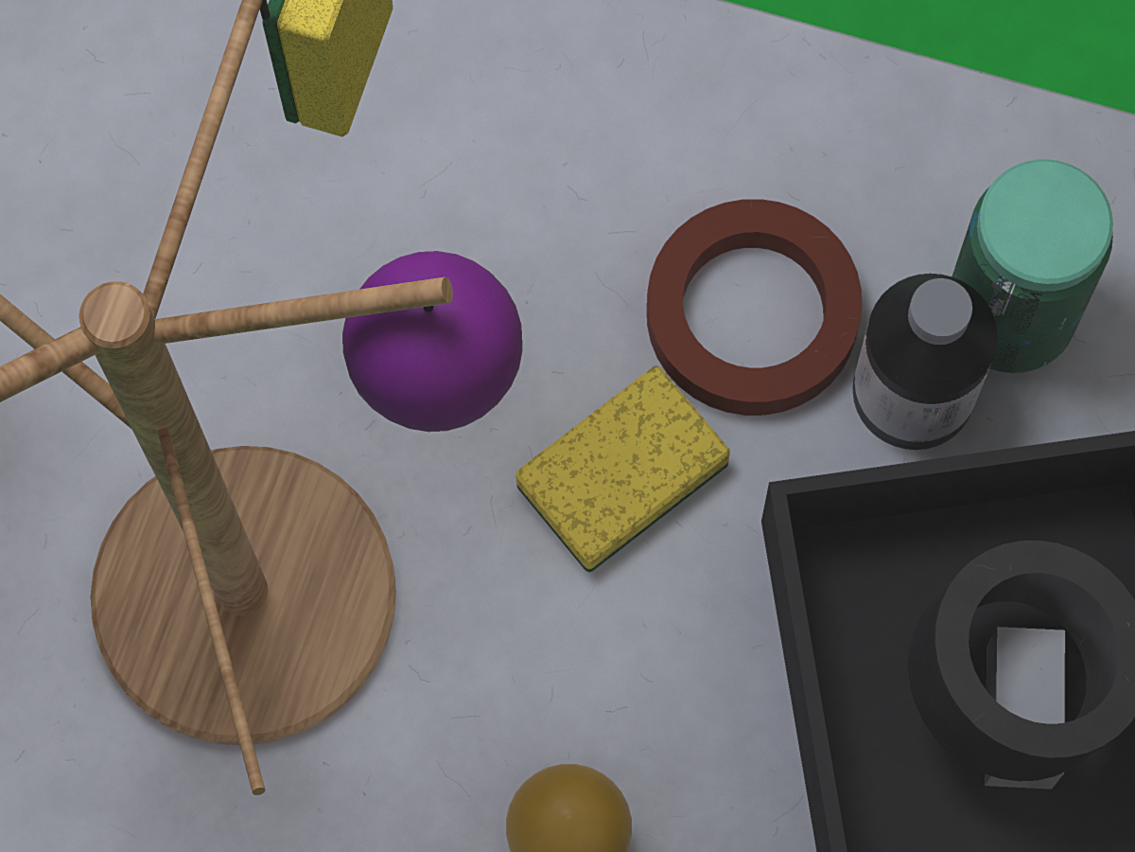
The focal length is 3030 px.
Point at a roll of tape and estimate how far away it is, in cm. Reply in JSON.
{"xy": [782, 239], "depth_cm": 161.2}
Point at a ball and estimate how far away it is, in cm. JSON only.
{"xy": [568, 812], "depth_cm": 148.1}
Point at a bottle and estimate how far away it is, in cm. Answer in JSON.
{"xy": [923, 361], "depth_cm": 149.9}
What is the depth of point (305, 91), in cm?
129.5
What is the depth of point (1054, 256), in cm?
148.3
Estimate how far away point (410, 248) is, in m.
1.64
